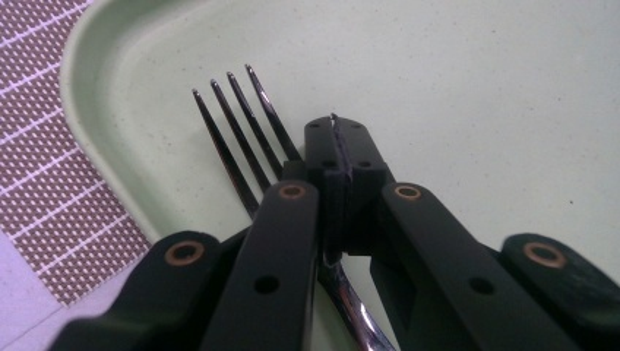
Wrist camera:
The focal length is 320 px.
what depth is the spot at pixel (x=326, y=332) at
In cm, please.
10.3cm.

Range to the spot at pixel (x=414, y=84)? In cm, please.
11.8cm.

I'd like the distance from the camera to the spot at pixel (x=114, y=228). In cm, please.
9.6cm.

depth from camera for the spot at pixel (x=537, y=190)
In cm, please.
12.5cm.

